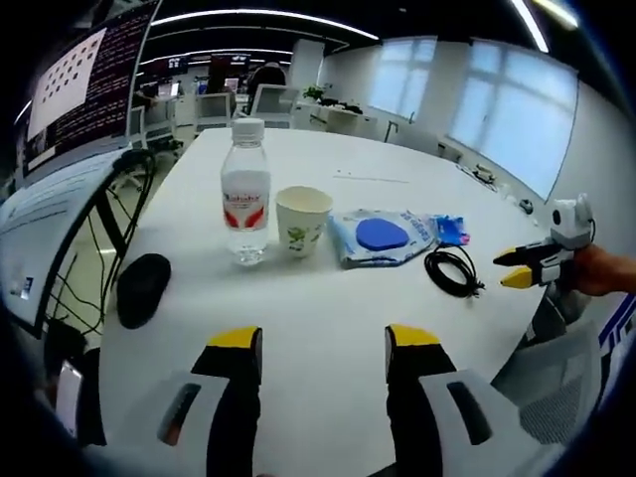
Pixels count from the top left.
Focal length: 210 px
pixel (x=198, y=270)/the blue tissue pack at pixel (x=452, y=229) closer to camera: pixel (x=198, y=270)
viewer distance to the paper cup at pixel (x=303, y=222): 24.6 centimeters
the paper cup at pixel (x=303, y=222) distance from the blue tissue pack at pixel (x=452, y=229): 38.8 centimeters
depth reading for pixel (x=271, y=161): 56.3 centimeters
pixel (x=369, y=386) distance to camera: 16.7 centimeters
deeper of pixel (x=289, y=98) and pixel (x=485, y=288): pixel (x=289, y=98)
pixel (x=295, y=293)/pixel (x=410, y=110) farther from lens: pixel (x=410, y=110)
